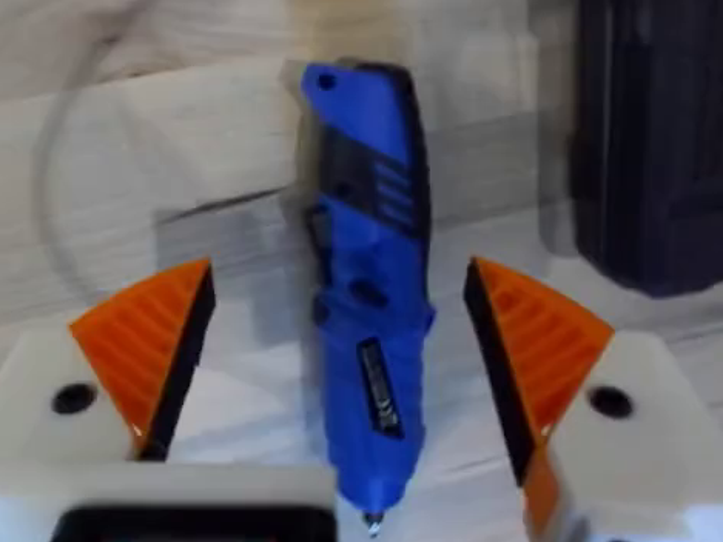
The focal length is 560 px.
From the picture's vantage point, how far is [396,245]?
0.232 m

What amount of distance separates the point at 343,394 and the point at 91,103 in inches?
6.48

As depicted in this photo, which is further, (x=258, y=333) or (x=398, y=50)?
(x=258, y=333)

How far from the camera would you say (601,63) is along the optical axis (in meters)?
0.240

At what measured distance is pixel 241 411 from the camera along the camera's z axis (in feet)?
0.931

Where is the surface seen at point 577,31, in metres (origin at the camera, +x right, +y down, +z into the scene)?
(0.098, -0.110, 0.262)

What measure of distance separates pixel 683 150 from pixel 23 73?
0.859 ft

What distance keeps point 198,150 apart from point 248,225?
4.0 centimetres

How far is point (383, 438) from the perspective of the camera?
25.4cm

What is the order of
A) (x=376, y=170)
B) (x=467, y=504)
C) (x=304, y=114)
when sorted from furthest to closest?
(x=467, y=504), (x=304, y=114), (x=376, y=170)

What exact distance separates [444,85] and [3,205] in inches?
7.88

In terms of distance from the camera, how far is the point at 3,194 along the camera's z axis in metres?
0.231

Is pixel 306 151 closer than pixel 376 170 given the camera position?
No

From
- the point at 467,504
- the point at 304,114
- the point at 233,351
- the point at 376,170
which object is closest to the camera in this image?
the point at 376,170

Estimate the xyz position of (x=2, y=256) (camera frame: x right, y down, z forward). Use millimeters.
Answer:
(-158, -6, 238)

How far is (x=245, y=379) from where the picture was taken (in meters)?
0.279

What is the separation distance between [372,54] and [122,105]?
4.30 inches

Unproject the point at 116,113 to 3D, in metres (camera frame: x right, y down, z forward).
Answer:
(-0.104, -0.067, 0.231)

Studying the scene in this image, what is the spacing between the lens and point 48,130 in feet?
0.746

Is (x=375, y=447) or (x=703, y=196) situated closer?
(x=703, y=196)

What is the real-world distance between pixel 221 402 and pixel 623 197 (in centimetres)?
20.7

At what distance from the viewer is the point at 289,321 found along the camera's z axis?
27.5 centimetres

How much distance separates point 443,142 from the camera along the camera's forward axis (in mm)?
265
